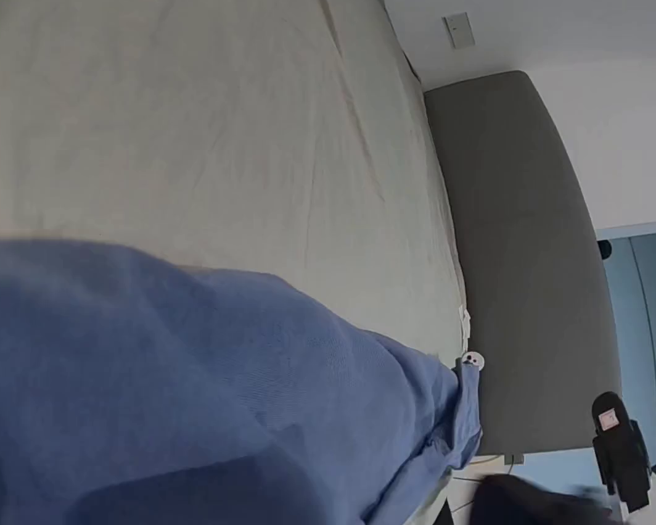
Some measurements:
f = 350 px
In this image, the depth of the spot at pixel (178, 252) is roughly 12.1 centimetres.
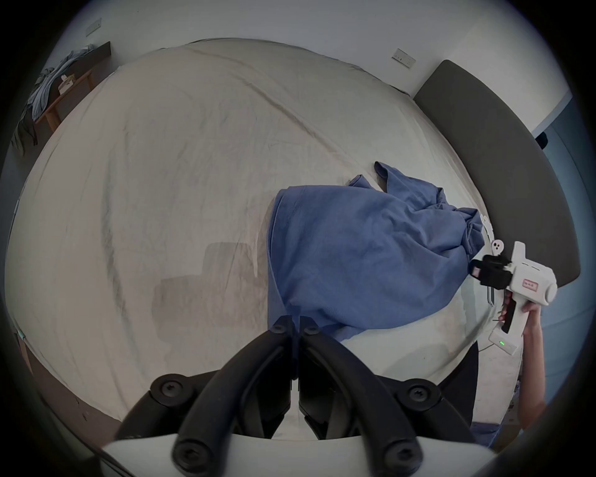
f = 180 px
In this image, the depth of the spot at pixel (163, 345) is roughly 12.8 centimetres.
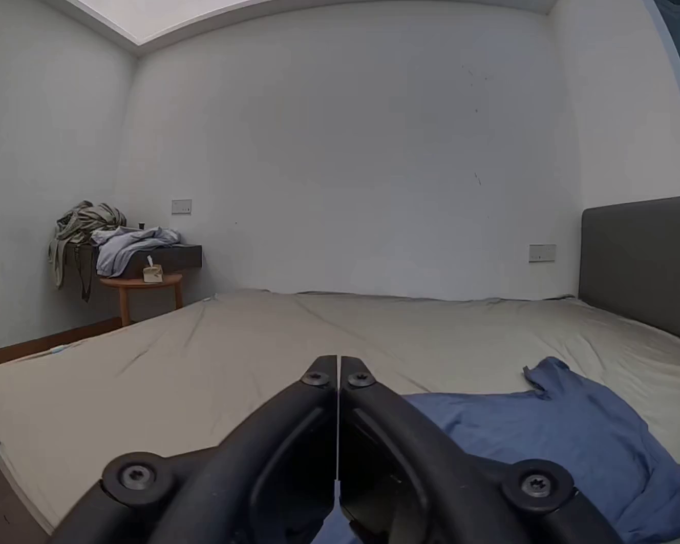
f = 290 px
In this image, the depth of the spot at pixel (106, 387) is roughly 50.9 centimetres.
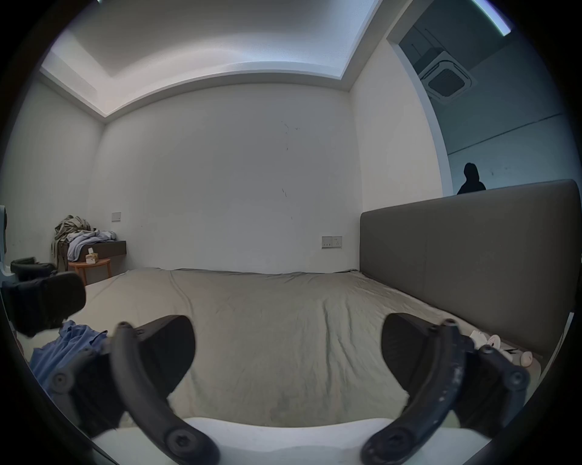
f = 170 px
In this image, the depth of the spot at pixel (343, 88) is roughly 135.8 centimetres.
